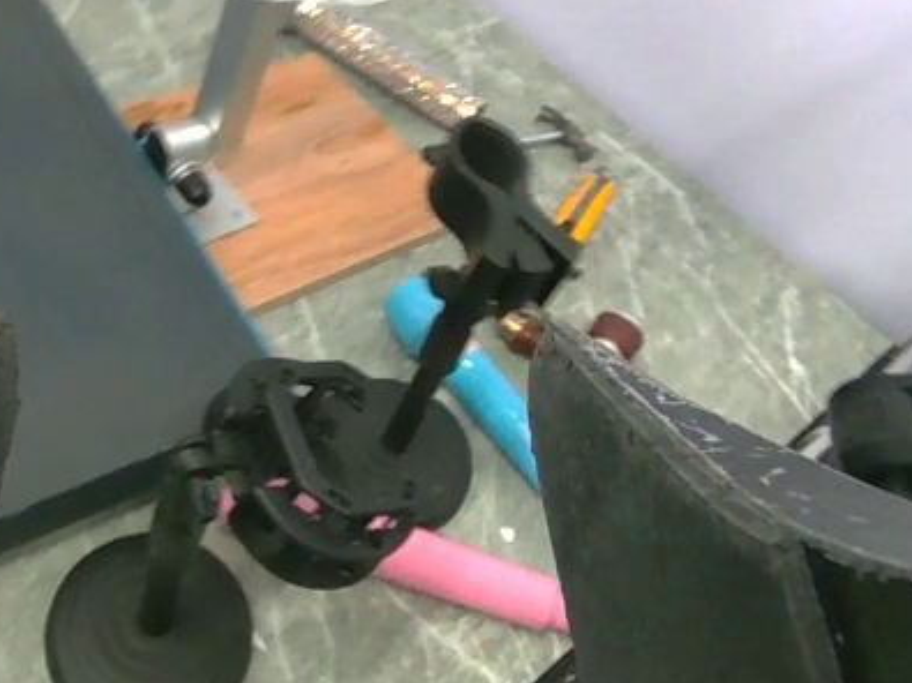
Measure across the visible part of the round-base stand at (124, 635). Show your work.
Real size ≈ 10.7 cm
Edges: (50, 618), (247, 665)
Size in the image = sqrt((247 - 50)^2 + (665 - 618)^2) = 203 px
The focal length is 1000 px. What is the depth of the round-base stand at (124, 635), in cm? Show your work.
Depth = focal length * real size / size in the image = 1000 * 10.7 / 203 = 52.7 cm
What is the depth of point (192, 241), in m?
0.655
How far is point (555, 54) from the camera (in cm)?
104.0
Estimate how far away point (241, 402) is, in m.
0.436
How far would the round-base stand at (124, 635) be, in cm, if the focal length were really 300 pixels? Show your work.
Depth = focal length * real size / size in the image = 300 * 10.7 / 203 = 15.8 cm
